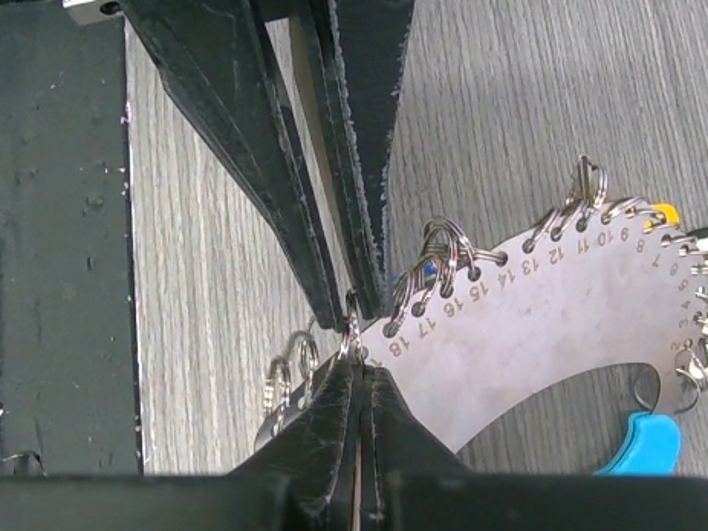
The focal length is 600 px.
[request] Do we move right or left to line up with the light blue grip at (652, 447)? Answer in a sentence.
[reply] The light blue grip at (652, 447) lies to the gripper's right.
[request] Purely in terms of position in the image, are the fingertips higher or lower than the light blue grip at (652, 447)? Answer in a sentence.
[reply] The fingertips are higher in the image.
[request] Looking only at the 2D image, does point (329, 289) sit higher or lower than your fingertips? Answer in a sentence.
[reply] Point (329, 289) is higher in the 2D image.
